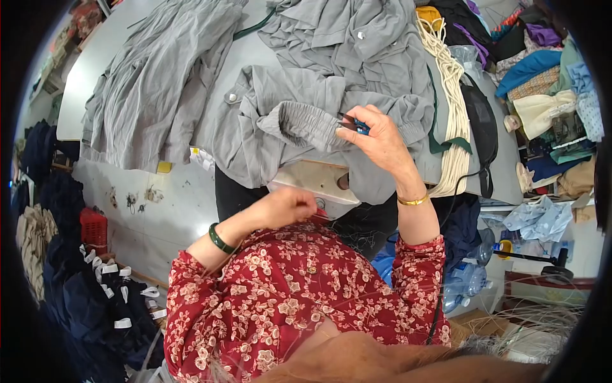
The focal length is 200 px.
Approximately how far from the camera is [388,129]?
0.785ft

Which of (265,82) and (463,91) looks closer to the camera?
(265,82)

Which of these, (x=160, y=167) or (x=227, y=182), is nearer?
(x=227, y=182)

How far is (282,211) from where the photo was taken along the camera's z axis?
1.009ft

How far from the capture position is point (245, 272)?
27.5 centimetres

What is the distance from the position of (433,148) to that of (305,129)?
0.33 metres

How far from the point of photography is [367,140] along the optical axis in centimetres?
25.7

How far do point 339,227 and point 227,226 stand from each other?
0.31 m

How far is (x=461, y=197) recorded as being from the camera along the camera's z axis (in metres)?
0.80

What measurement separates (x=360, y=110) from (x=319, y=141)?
7.8 cm

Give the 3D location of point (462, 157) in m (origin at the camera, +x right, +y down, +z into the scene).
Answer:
(0.425, -0.079, 0.424)

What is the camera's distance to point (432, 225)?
27.5cm

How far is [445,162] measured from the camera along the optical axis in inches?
16.10

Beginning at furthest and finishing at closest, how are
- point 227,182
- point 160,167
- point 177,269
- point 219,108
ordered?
point 160,167 > point 227,182 > point 219,108 > point 177,269

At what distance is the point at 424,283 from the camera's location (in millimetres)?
239

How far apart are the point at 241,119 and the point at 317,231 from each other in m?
0.31

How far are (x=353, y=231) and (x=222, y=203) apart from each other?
35.9cm

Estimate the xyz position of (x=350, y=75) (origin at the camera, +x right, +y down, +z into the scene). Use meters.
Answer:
(0.086, -0.239, 0.369)

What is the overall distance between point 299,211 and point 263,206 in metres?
0.06

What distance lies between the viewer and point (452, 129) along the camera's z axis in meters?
0.43

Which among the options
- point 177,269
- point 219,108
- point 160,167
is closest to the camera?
point 177,269

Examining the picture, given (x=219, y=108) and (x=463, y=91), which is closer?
(x=219, y=108)

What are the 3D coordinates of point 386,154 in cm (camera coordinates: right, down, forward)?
(10.1, -4.2, 24.4)
